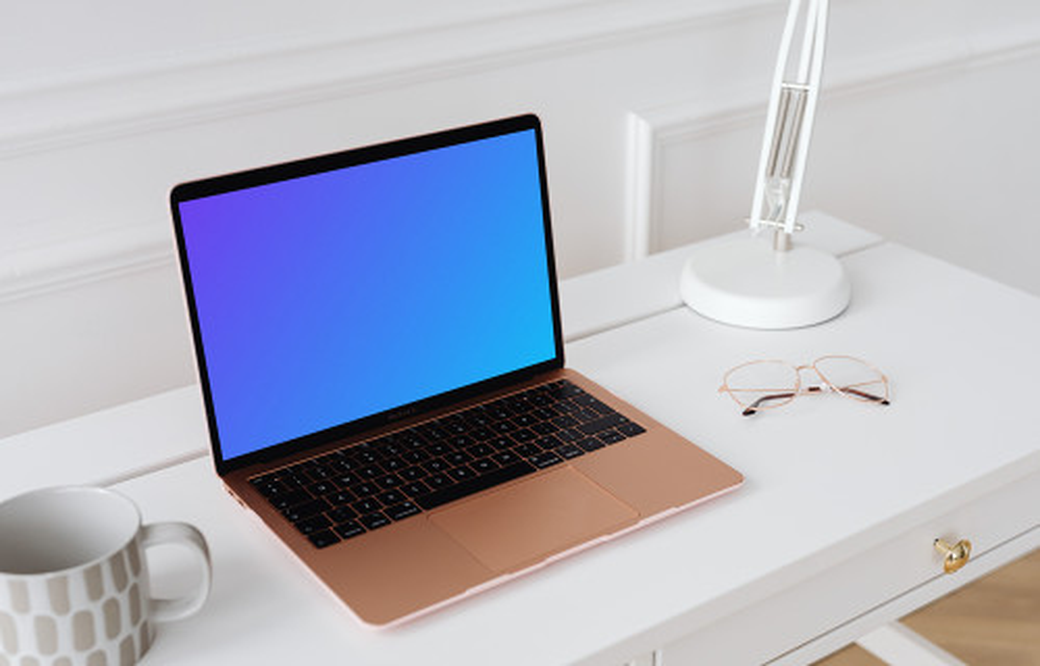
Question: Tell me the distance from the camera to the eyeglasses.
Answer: 1.48 meters or so.

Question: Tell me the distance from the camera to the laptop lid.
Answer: 1.40 meters or so.

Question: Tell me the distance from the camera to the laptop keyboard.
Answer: 1.36 meters or so.

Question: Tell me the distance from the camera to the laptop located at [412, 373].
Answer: 1.42 meters or so.

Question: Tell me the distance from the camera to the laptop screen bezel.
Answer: 1.37 meters or so.

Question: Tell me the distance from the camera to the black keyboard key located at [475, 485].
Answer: 1.34 meters or so.

